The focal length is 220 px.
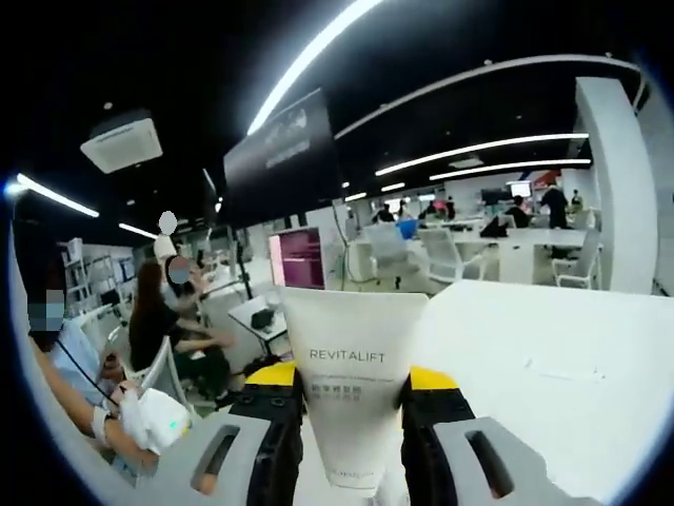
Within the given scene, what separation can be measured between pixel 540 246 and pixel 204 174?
9.205 ft

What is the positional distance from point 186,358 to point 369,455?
144.2 centimetres

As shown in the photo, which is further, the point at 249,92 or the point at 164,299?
the point at 249,92

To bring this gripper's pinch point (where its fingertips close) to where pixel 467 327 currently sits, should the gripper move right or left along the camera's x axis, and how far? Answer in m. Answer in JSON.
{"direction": "right", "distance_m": 0.360}

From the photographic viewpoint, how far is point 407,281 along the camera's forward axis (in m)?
2.622

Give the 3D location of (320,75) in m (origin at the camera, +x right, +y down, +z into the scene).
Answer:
(-0.334, -2.094, 1.792)

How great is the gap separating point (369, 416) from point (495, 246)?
2.594 meters

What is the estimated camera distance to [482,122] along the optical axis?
9.076 feet

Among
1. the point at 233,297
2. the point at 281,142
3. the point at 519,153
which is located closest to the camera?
the point at 281,142

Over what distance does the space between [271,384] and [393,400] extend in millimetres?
56

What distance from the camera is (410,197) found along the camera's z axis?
5207mm

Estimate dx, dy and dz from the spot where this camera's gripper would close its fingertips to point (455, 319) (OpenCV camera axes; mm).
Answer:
(346, 135, 558)

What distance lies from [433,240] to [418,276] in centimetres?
66.6

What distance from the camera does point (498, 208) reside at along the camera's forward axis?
4.116 meters

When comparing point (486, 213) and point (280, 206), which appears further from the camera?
point (486, 213)

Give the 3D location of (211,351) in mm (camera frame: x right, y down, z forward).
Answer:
(-936, 585, 1197)

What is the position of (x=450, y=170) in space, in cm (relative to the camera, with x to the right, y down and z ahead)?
(241.9, -228.6, 469.8)

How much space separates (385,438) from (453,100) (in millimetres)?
3606

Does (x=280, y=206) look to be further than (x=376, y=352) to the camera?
Yes

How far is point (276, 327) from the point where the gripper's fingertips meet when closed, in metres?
0.521

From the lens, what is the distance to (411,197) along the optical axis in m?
5.201

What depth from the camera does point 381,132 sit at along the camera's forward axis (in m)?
3.402

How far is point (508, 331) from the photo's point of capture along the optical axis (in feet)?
1.727

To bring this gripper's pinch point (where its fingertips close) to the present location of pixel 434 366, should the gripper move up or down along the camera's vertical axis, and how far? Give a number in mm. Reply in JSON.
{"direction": "down", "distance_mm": 199}

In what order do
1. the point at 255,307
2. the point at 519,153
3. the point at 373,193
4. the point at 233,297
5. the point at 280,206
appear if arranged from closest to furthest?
the point at 280,206 < the point at 255,307 < the point at 233,297 < the point at 519,153 < the point at 373,193

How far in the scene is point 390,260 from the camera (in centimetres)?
279.1

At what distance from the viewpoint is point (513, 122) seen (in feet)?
8.243
